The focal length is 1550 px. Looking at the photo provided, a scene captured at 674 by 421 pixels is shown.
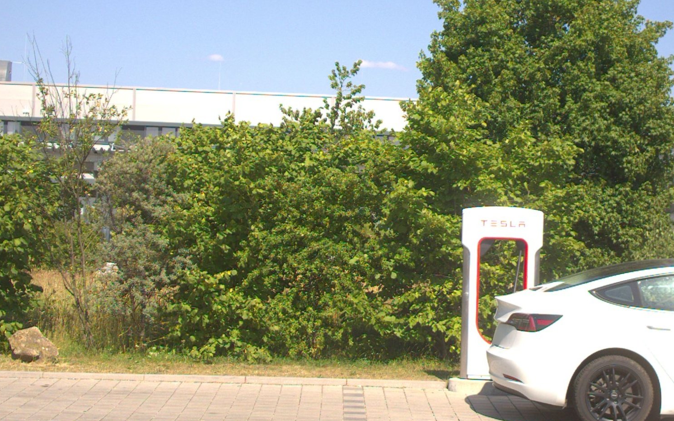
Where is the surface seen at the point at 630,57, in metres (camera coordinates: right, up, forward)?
(3.84, 1.99, 20.16)

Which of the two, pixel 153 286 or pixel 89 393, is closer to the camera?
pixel 89 393

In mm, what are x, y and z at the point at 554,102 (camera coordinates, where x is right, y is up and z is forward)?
(2772, 1360, 19637)

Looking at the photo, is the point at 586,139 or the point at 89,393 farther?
the point at 586,139

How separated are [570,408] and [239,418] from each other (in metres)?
2.79

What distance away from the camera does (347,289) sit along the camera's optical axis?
57.7 ft

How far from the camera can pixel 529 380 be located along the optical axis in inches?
513

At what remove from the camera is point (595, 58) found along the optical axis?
67.0 ft

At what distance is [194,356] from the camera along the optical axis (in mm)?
17498

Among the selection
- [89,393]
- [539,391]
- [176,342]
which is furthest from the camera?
[176,342]

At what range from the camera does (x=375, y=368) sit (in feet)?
55.4

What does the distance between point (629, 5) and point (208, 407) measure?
8985mm

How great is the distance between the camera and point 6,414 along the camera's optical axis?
12855 millimetres

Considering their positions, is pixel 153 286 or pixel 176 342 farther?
pixel 176 342

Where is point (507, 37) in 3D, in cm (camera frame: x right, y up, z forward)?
(222, 224, 2009)

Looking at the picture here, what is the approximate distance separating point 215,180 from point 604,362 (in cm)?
625

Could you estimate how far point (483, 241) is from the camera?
1524cm

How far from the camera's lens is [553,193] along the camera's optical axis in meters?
18.0

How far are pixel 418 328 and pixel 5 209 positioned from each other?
15.9ft

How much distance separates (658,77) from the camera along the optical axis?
64.9 feet

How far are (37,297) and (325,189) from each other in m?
3.62

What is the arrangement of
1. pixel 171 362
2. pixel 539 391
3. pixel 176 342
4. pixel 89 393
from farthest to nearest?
pixel 176 342
pixel 171 362
pixel 89 393
pixel 539 391

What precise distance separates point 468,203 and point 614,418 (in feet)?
17.0
